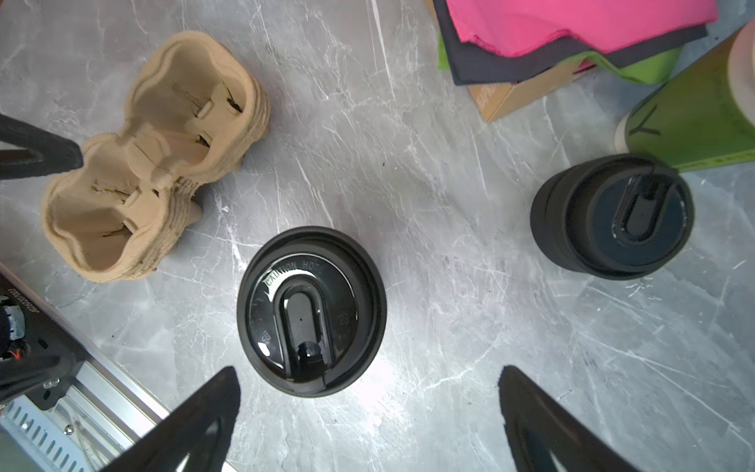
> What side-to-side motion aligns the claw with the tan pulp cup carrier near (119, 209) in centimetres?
left 24.4
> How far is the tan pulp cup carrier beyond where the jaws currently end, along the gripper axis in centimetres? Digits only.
18.4
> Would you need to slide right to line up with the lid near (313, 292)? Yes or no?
no
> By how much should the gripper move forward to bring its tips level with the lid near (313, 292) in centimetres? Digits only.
5.1
